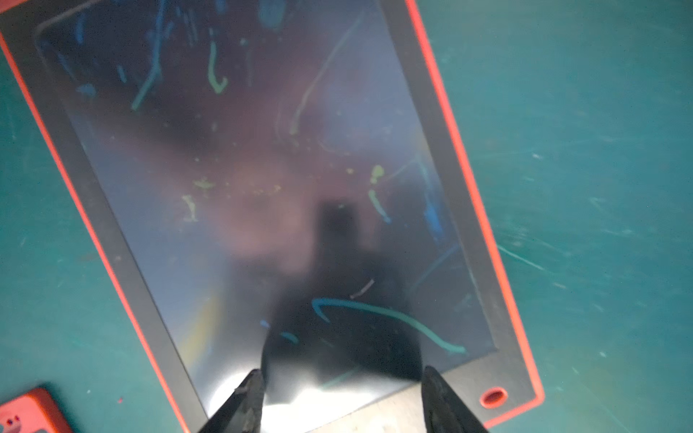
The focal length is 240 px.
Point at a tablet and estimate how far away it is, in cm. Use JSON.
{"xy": [251, 134], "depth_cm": 9.4}
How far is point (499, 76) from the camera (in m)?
0.094
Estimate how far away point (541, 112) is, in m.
0.095
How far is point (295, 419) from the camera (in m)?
0.104
